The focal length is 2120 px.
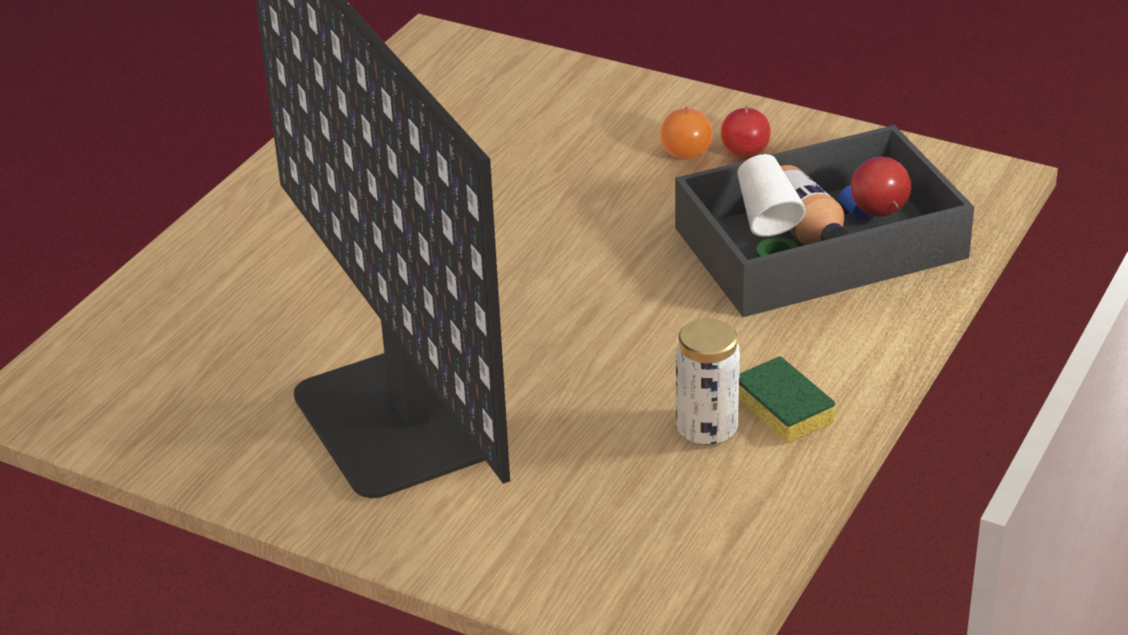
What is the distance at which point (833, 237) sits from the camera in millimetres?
2504

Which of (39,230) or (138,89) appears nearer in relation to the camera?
(39,230)

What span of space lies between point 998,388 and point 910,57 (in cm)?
108.3

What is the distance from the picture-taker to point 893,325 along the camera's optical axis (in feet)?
8.065

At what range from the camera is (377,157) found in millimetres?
2093

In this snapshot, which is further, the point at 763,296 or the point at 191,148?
the point at 191,148

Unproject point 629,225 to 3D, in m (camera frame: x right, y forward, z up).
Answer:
(0.082, 2.639, 0.115)

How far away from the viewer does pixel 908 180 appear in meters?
2.559

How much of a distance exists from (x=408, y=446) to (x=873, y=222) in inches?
27.14

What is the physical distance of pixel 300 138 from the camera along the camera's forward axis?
233.3 centimetres

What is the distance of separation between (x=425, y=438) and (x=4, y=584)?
116.7cm

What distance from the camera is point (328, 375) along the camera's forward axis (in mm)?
2401

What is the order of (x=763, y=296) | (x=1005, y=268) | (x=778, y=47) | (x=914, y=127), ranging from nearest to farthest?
(x=763, y=296) < (x=1005, y=268) < (x=914, y=127) < (x=778, y=47)

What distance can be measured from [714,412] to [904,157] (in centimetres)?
55.0

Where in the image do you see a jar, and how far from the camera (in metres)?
(707,381), 2.239 metres

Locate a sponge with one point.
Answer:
[785,399]

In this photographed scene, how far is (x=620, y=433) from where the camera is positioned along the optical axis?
231.9 centimetres

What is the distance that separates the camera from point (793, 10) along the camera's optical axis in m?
4.537

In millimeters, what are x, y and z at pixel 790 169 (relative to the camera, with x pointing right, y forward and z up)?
(279, 2603, 182)
